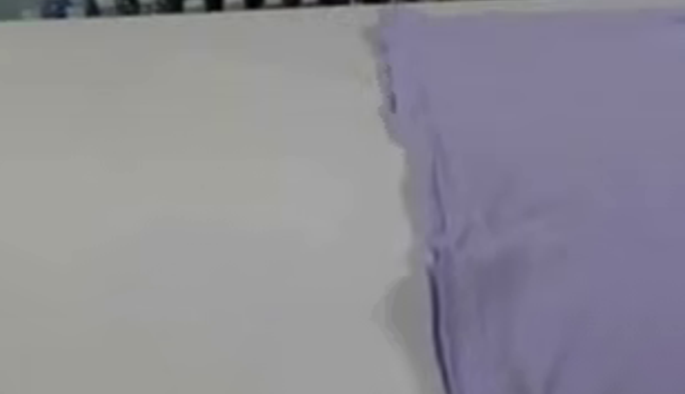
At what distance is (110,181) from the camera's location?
0.396 metres

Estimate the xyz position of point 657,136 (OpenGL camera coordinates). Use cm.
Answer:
(17.0, 3.3, -38.5)

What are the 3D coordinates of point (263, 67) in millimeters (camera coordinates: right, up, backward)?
(-51, 85, -514)

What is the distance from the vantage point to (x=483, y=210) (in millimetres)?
338

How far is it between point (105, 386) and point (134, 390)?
0.012 meters

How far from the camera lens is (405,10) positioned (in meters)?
0.594

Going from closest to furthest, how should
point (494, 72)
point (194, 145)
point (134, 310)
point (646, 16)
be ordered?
point (134, 310)
point (194, 145)
point (494, 72)
point (646, 16)

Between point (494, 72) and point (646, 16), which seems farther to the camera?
point (646, 16)

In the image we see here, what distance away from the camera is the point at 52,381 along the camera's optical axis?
273mm

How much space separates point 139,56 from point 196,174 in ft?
0.612

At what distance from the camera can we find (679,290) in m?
0.277

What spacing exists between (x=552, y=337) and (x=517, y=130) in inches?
6.65

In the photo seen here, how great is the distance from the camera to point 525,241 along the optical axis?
31.4 centimetres

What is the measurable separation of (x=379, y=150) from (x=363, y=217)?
0.066m

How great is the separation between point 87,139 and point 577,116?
0.917 ft

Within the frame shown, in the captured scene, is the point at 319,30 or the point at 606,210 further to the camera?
the point at 319,30

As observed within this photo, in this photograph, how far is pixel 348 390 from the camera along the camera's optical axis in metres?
0.254

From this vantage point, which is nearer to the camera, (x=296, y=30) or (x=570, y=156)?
(x=570, y=156)

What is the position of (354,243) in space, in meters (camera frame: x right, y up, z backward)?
(0.006, -0.021, -0.331)

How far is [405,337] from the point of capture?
27.4 cm

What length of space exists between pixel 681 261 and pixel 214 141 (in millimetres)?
258

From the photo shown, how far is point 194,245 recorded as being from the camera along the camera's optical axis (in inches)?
13.37

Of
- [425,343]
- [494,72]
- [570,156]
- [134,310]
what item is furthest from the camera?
[494,72]
